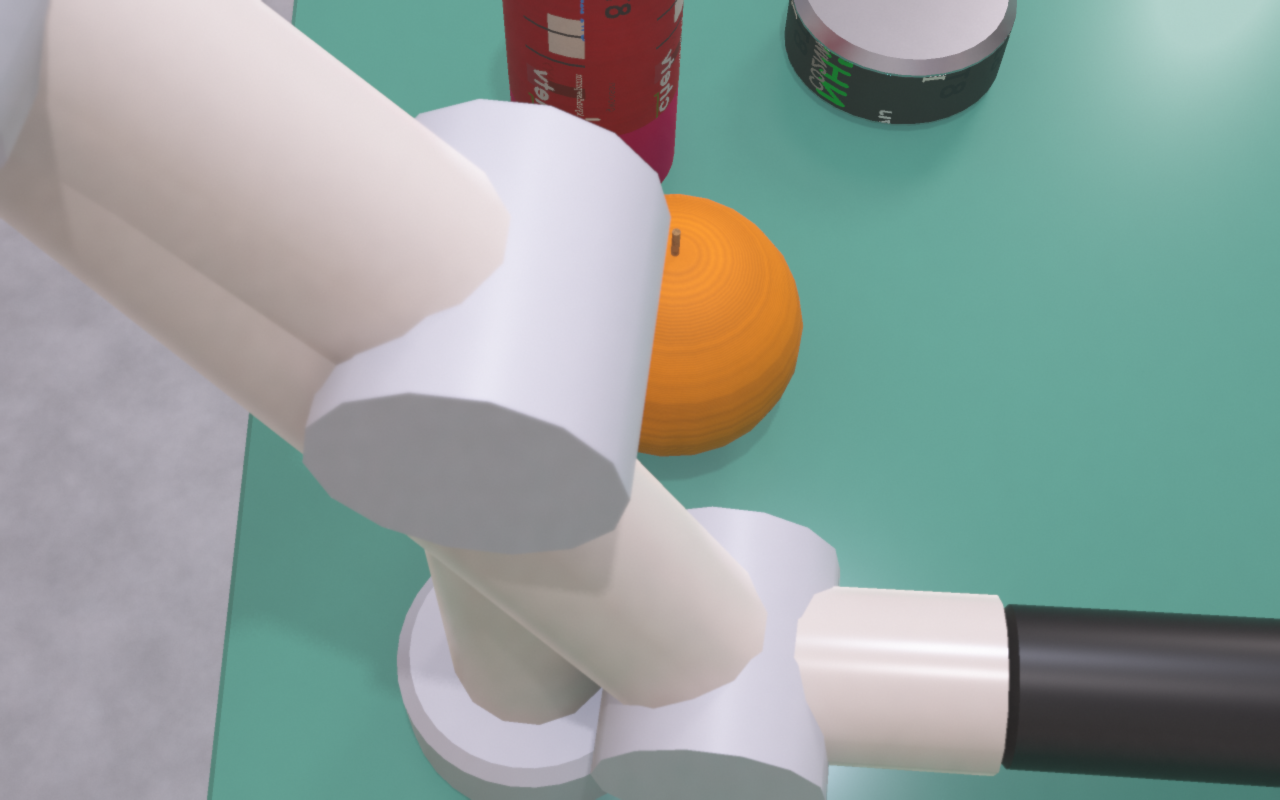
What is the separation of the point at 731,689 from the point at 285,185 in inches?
6.98

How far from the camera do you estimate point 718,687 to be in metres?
0.348

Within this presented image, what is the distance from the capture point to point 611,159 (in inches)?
10.60

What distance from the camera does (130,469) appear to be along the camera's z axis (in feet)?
4.093

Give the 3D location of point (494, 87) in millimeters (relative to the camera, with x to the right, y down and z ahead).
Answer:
(-56, -121, 567)

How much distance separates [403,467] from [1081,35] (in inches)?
16.74

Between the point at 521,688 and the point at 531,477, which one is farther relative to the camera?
the point at 521,688

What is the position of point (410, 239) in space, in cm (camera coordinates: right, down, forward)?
(-3.7, -2.6, 23.8)

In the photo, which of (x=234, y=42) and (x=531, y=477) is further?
(x=531, y=477)

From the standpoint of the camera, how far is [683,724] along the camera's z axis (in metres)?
0.344

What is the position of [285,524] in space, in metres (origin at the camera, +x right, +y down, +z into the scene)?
(-0.113, 0.040, 0.469)

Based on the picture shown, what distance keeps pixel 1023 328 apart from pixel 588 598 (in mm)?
258

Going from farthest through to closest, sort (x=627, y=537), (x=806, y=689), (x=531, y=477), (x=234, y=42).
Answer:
1. (x=806, y=689)
2. (x=627, y=537)
3. (x=531, y=477)
4. (x=234, y=42)

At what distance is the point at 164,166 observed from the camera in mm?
215

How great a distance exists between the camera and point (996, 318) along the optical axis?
51.6 cm

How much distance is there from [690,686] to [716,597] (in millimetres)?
23

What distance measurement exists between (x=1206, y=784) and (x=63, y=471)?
1.046 meters

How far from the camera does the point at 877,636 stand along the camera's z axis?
0.359m

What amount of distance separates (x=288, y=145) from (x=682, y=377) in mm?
218

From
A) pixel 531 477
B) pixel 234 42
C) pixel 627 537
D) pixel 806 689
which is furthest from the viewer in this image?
pixel 806 689

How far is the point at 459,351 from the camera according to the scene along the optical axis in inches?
9.45

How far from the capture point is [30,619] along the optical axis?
117.6cm

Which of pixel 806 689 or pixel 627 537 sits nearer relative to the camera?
pixel 627 537
